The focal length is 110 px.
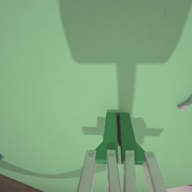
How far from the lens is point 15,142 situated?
0.20m

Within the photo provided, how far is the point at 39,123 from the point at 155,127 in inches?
5.68

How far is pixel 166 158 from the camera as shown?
0.22 meters

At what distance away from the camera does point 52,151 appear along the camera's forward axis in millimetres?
224

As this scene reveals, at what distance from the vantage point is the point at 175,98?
98 mm

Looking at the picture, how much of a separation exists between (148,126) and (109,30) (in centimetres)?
12.0

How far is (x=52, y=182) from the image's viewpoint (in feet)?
1.72

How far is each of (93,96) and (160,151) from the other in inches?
6.86

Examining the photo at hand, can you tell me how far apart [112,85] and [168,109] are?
68 millimetres

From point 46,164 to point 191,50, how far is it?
35.7 cm

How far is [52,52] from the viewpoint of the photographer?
3.10 inches

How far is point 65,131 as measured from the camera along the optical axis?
0.525 ft

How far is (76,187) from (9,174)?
1.183 ft

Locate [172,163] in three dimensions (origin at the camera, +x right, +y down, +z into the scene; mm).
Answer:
(176, 154, 243)

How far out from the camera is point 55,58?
0.268 ft

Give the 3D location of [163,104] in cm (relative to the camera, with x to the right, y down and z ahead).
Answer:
(6.6, 0.9, 10.6)

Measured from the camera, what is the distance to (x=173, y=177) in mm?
355

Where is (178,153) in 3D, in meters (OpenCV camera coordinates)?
(0.151, 0.104, 0.194)

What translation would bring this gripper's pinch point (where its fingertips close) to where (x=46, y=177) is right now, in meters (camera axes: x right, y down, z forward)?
(-0.196, 0.274, 0.316)
